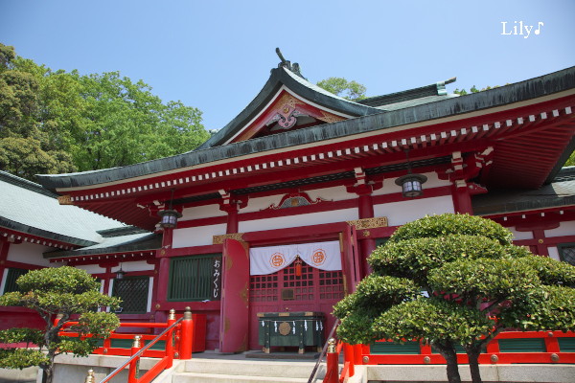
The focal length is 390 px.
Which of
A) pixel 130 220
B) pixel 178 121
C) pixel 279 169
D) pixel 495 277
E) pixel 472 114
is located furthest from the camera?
pixel 178 121

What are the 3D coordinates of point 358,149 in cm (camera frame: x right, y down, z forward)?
(141, -82, 771)

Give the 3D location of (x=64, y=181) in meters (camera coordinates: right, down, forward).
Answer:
(-5.65, -0.26, 9.89)

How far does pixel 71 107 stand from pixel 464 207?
86.4ft

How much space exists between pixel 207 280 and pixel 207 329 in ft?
3.91

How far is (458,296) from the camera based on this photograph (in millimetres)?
4156

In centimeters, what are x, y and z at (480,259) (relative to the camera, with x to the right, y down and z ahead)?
(194, 69, 393)

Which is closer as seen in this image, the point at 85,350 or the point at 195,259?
the point at 85,350

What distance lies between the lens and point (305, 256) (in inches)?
364

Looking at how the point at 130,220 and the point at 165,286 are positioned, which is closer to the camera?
the point at 165,286

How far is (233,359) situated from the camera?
784 centimetres

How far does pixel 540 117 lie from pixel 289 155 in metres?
4.50

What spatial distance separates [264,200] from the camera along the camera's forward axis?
32.7 ft

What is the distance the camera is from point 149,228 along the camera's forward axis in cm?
1395

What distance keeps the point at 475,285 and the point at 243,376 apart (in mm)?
4674

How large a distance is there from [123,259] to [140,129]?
1517 centimetres

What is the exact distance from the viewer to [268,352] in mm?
8102

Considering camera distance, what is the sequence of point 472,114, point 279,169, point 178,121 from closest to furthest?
point 472,114, point 279,169, point 178,121

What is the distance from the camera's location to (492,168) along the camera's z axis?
9109mm

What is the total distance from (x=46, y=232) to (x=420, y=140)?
11517 millimetres

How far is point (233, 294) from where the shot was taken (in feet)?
29.4

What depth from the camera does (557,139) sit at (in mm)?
7312

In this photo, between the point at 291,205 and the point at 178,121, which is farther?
the point at 178,121
